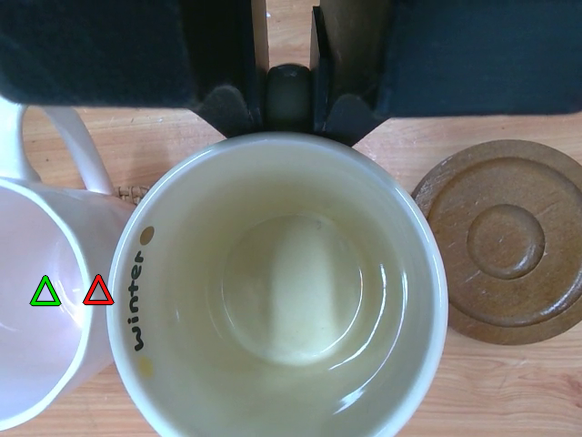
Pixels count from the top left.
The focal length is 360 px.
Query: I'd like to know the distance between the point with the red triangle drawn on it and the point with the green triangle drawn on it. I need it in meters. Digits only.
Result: 0.098
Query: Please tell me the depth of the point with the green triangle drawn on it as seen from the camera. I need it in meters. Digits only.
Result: 0.191
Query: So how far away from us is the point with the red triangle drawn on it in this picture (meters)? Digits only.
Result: 0.120
